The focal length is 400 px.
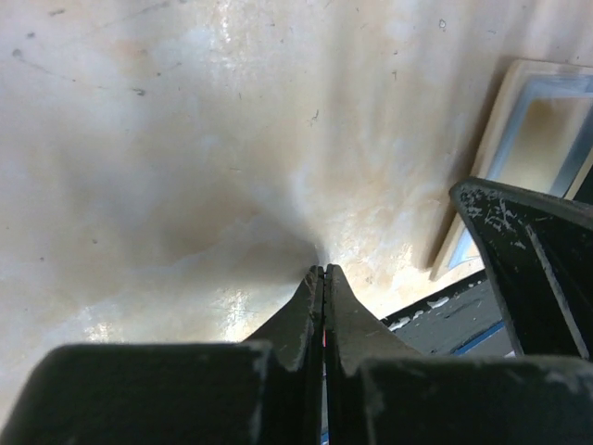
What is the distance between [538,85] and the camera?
0.159m

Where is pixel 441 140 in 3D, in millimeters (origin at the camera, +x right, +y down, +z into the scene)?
(57, -32, 153)

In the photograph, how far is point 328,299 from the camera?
0.108 m

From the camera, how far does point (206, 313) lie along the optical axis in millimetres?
133

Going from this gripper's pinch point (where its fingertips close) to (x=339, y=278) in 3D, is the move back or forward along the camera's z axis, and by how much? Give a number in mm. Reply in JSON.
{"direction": "back", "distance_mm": 22}

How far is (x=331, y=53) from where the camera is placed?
0.358ft

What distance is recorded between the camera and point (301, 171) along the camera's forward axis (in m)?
0.124

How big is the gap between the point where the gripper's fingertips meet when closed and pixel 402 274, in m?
0.056

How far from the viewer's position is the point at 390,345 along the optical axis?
79 mm

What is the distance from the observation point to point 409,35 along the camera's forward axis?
0.120 meters

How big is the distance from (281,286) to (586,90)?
6.69 inches

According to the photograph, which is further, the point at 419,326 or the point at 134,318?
the point at 419,326

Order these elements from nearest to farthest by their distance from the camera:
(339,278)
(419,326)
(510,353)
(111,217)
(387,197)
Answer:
(111,217)
(339,278)
(387,197)
(419,326)
(510,353)

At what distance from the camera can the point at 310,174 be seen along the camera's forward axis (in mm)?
127

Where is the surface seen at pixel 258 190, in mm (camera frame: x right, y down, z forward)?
(-11, -9, 119)

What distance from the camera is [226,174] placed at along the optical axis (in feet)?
0.363

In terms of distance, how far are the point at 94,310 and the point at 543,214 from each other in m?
0.144

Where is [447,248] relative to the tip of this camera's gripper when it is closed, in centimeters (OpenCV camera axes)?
(6.4, -0.6, 4.2)

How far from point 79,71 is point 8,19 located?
0.013m

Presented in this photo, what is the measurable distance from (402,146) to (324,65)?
4.7 centimetres

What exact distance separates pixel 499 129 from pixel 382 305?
0.312 feet

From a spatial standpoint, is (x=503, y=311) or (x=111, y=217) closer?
(x=111, y=217)

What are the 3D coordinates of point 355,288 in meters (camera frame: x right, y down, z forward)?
(0.026, 0.028, 0.171)

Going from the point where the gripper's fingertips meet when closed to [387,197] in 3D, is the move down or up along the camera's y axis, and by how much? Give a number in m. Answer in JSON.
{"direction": "up", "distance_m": 0.029}

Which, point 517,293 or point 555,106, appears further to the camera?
point 555,106

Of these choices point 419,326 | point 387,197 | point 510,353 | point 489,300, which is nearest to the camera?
point 387,197

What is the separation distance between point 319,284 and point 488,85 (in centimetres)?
10.4
